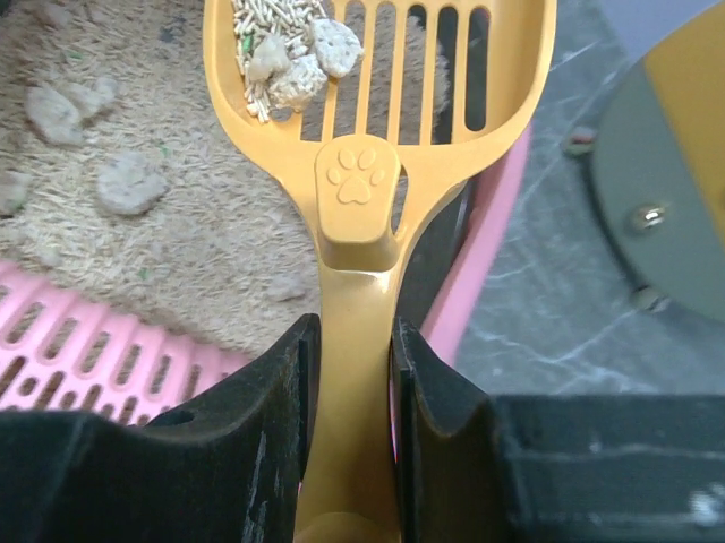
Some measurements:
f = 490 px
How do the orange litter scoop seen at (357, 187) and point (9, 79) compare, which is closer to the camera? Answer in JSON.
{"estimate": "orange litter scoop seen at (357, 187)"}
Of point (17, 188) and point (551, 143), which lies nearer to the camera? Answer in JSON.
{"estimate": "point (17, 188)"}
How far into the scene is point (28, 233), counting from the camera? (in metres) Answer in JSON.
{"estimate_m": 0.223}
How far back from the lens is point (53, 310)? (in metres) Answer in JSON.
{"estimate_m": 0.177}
Is point (583, 183) in excess of 0.77 meters from the lens? Answer in JSON.
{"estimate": false}
